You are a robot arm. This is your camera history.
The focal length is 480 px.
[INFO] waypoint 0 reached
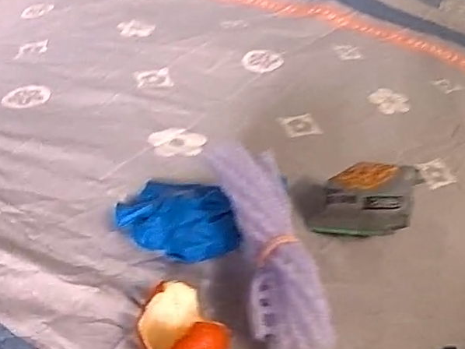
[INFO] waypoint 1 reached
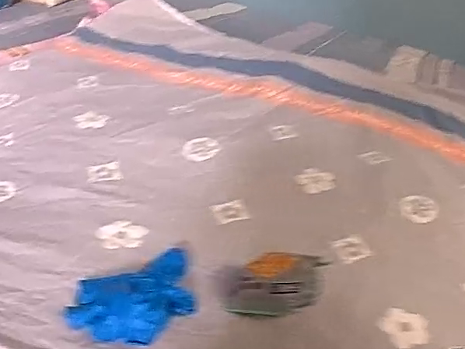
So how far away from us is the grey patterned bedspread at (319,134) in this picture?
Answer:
about 67.4 cm
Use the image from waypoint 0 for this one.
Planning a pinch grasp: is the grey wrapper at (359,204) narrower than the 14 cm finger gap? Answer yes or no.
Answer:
yes
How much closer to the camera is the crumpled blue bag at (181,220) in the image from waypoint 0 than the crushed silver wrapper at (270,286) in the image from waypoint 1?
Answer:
10.3 cm
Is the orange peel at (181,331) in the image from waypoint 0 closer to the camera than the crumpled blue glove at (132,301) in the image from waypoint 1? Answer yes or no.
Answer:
yes
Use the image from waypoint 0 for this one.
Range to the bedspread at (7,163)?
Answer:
about 33.4 cm
